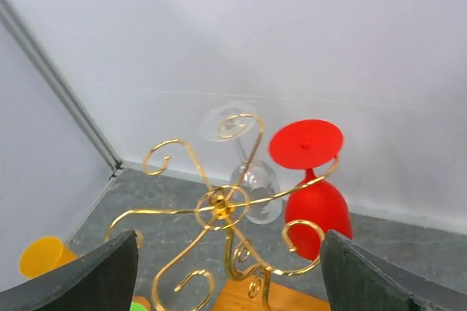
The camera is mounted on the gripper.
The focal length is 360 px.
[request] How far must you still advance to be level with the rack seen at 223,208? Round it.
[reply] 0.14 metres
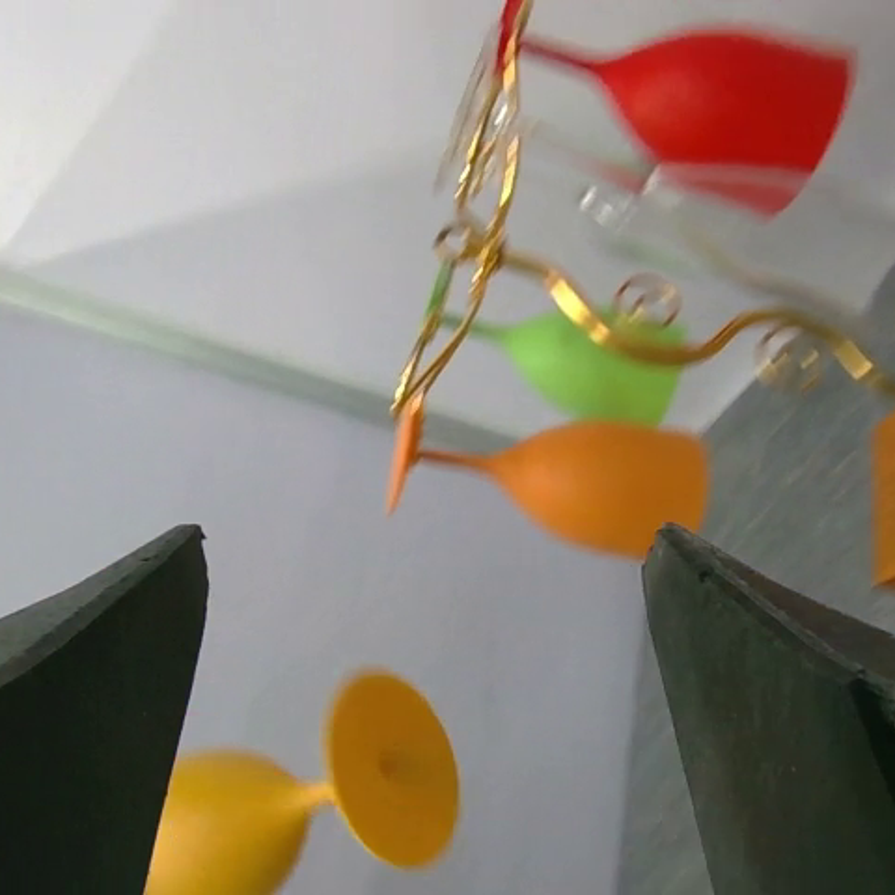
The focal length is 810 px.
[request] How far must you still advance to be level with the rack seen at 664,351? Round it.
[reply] 0.22 metres
